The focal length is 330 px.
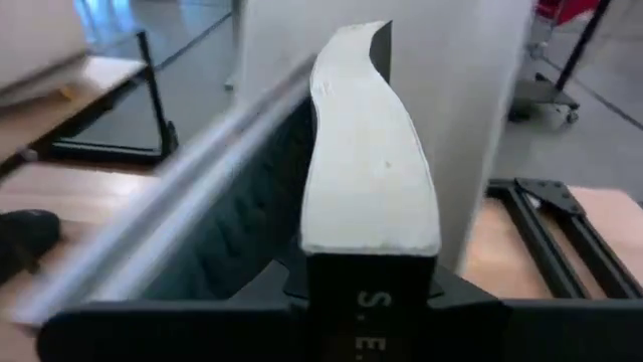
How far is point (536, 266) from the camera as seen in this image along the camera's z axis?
338 mm

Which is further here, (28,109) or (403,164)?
(28,109)

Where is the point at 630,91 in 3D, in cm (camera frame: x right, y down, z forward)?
(268.2, -77.8, 278.8)

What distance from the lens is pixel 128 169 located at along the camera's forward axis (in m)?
0.428

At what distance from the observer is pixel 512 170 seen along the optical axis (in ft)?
5.999

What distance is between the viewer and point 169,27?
353.3 centimetres

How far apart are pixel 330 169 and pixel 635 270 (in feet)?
1.388

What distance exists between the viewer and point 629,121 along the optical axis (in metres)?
2.369

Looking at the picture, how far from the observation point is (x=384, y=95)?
7.9 cm

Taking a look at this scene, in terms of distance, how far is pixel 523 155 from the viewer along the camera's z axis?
76.82 inches

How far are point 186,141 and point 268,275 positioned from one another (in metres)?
1.995

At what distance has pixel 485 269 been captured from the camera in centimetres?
33.2

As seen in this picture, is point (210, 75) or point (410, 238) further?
point (210, 75)

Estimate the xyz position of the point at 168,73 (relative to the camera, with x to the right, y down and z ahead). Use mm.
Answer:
(-1225, -866, 2615)

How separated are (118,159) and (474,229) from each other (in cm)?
46.0

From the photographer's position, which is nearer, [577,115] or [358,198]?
[358,198]

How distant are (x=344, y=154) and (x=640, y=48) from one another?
5215mm
